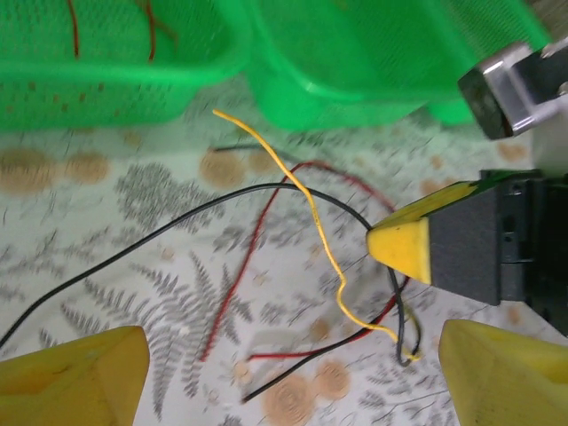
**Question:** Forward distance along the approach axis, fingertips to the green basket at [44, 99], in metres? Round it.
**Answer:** 0.15 metres

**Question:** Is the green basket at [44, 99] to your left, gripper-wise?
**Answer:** yes

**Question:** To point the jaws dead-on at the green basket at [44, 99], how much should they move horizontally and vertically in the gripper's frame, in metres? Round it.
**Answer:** left by 0.15 metres, up by 0.04 metres

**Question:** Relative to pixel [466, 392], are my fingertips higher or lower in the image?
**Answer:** higher

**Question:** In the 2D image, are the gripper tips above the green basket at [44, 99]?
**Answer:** no

